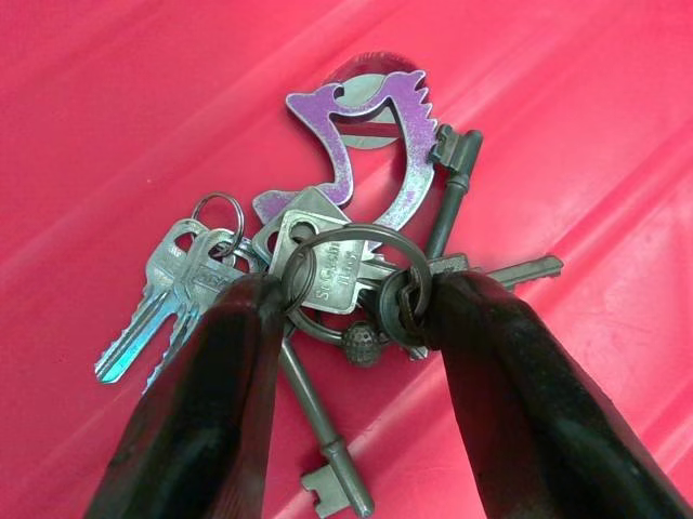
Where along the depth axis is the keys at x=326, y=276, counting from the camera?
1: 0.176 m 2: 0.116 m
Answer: 2
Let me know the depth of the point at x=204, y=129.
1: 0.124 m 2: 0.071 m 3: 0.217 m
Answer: 1
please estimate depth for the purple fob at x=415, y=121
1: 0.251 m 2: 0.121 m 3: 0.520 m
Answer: 2
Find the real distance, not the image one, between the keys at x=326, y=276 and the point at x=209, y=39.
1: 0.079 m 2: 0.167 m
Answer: 1
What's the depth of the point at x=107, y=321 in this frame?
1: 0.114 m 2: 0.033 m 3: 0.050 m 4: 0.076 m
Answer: 1
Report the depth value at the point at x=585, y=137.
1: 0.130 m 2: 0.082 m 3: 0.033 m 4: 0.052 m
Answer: 1
